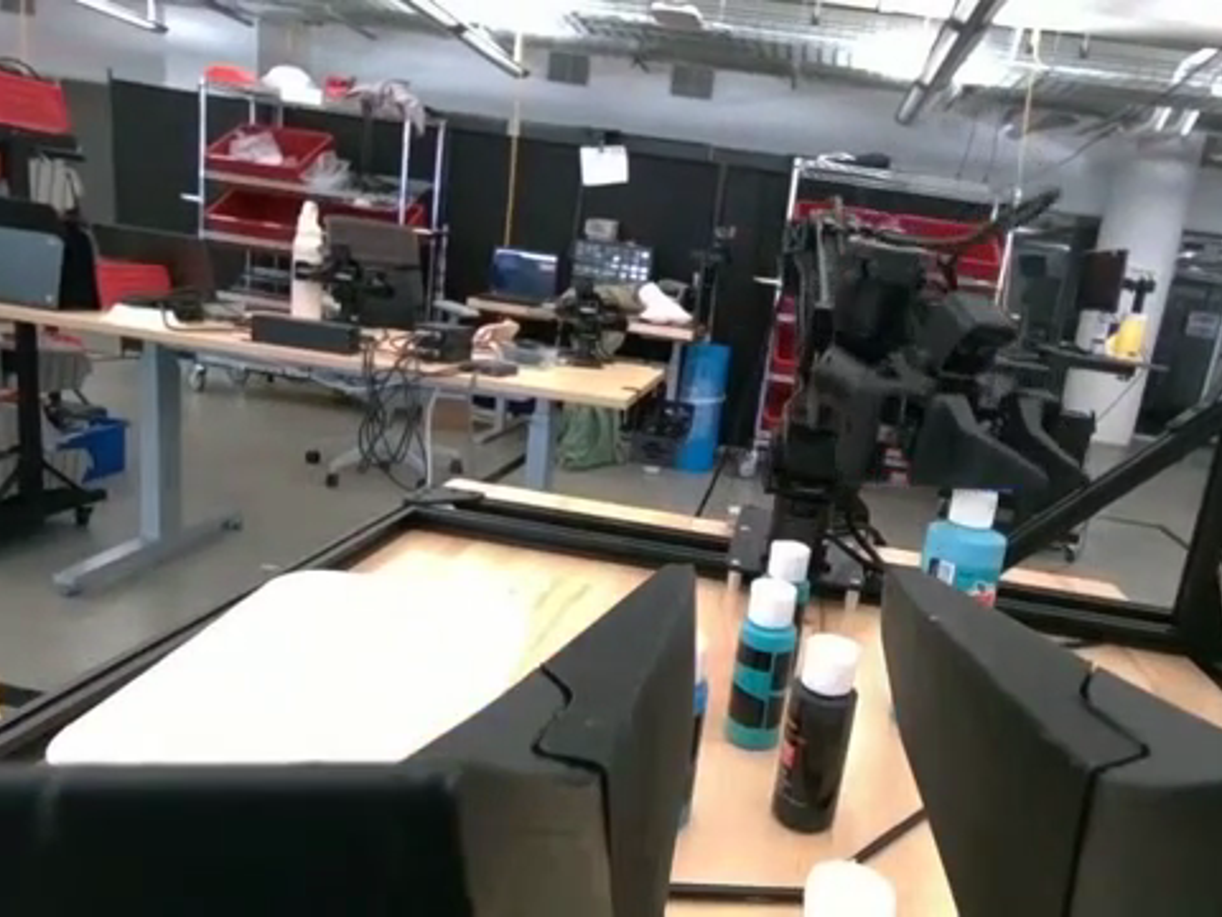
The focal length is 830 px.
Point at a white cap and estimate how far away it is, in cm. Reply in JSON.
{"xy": [828, 650], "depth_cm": 41.5}
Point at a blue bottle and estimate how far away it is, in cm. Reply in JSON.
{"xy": [963, 548], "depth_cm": 49.5}
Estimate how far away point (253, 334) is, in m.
2.153
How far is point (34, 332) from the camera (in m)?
2.449
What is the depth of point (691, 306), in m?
4.580
